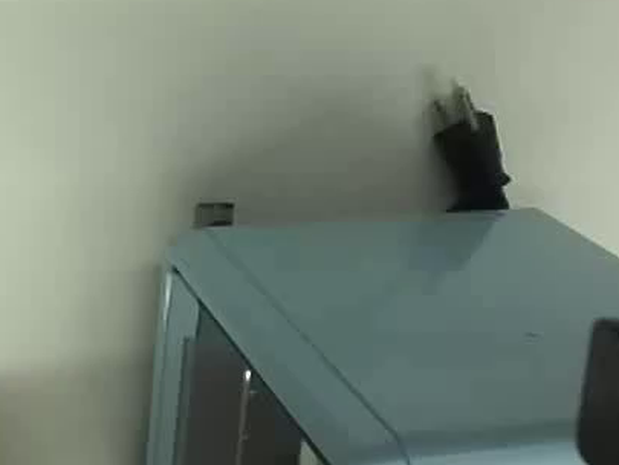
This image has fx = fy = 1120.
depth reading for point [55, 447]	20.8 inches.
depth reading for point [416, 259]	18.7 inches.
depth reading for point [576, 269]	19.2 inches.
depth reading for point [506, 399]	14.8 inches.
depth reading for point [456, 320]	16.7 inches.
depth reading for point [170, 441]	19.4 inches.
